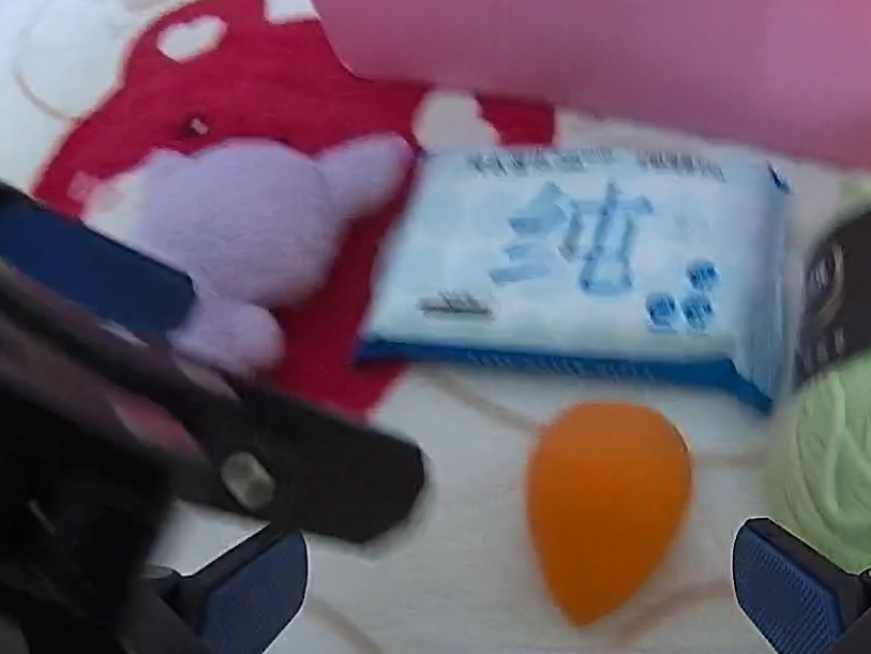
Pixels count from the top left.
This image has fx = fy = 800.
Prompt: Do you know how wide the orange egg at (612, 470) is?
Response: 3.7 centimeters

